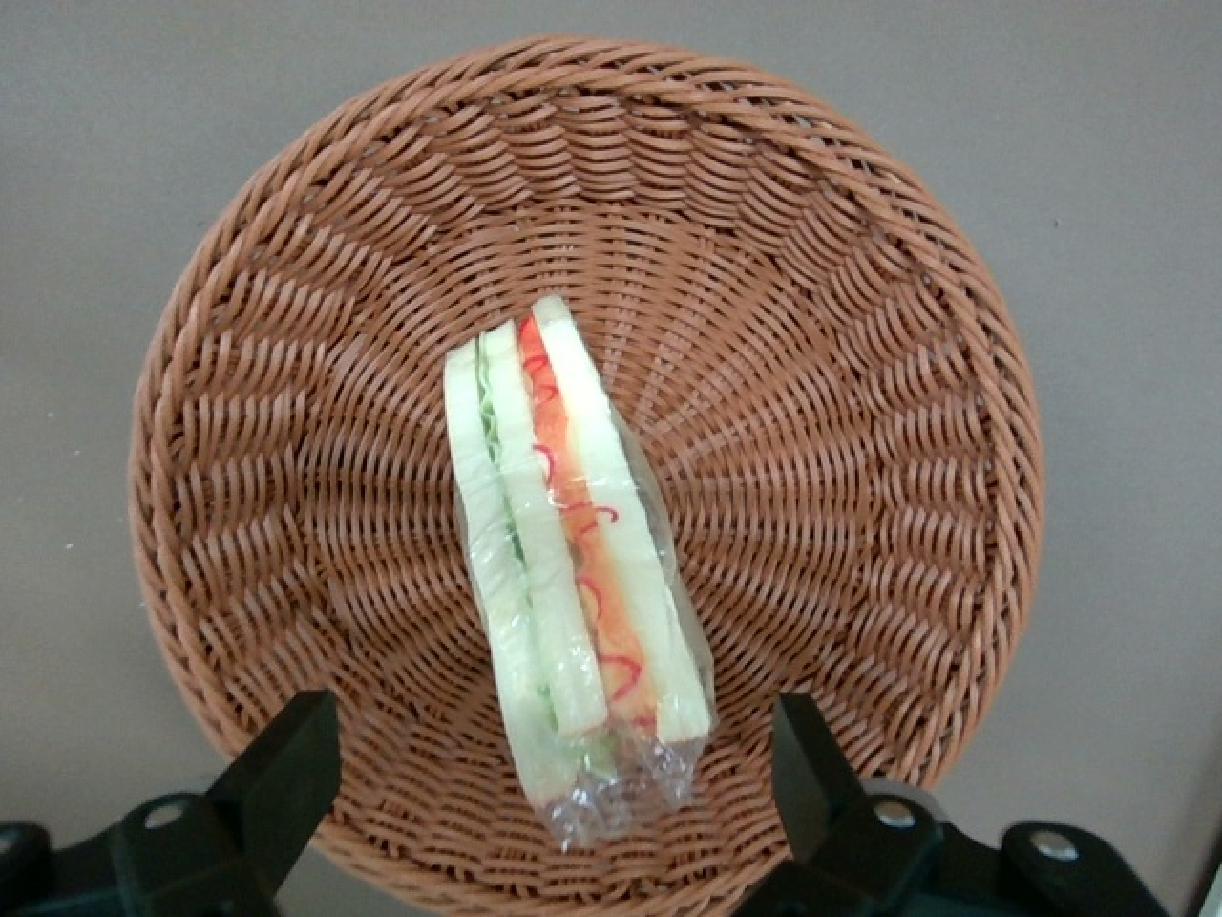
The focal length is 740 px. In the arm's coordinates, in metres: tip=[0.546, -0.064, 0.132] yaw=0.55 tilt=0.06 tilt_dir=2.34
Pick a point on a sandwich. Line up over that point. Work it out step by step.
Sandwich: at (569, 575)
Where the gripper would land: (564, 689)
Gap right in the image ≈ 0.000 m
Gap up in the image ≈ 0.022 m
Image right, in the arm's axes = (cos(yaw), sin(yaw)) = (cos(0.55), sin(0.55)) = (0.853, 0.523)
Image up, in the arm's axes = (-sin(yaw), cos(yaw)) = (-0.523, 0.853)
Move = gap right · image right + gap up · image up = 0.000 · (0.853, 0.523) + 0.022 · (-0.523, 0.853) = (-0.012, 0.019) m
Goal = tip + move = (0.546, -0.064) + (-0.012, 0.019) = (0.534, -0.045) m
Length of the move = √((-0.012)² + 0.019²) = 0.022 m
Already lined up (within 0.02 m)? 0.022 ≥ 0.02, so no
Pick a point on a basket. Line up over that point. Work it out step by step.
Basket: at (289, 344)
Where the gripper would land: (564, 689)
Gap right in the image ≈ -0.103 m
Gap up in the image ≈ 0.087 m
Image right, in the arm's axes = (cos(yaw), sin(yaw)) = (cos(0.55), sin(0.55)) = (0.853, 0.523)
Image up, in the arm's axes = (-sin(yaw), cos(yaw)) = (-0.523, 0.853)
Move = gap right · image right + gap up · image up = -0.103 · (0.853, 0.523) + 0.087 · (-0.523, 0.853) = (-0.133, 0.020) m
Goal = tip + move = (0.546, -0.064) + (-0.133, 0.020) = (0.413, -0.044) m
Length of the move = √((-0.133)² + 0.020²) = 0.134 m
Already lined up (within 0.02 m)? 0.134 ≥ 0.02, so no
